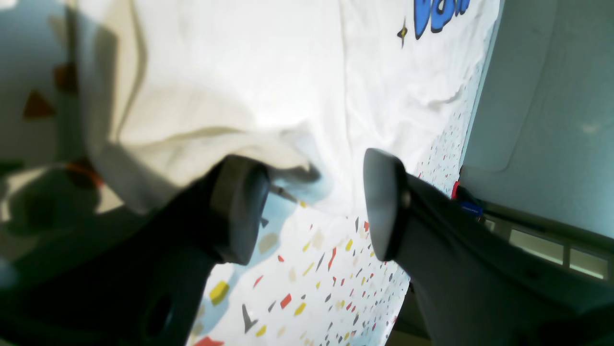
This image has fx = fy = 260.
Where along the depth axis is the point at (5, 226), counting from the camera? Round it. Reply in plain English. I'd estimate 6 centimeters.
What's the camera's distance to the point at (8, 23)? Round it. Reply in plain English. The depth is 5 centimeters.
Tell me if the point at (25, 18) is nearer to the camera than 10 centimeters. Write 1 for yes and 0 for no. 1
